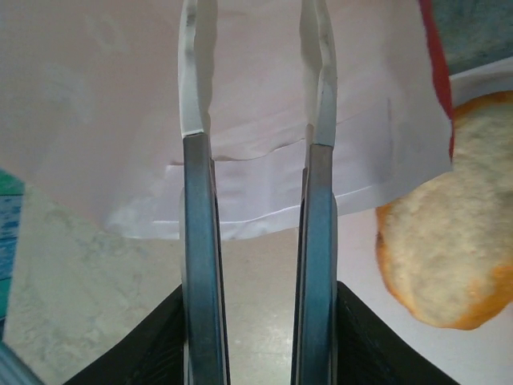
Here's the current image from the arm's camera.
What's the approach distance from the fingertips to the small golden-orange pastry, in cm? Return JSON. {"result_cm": 6.5}
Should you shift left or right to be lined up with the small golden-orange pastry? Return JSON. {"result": "right"}
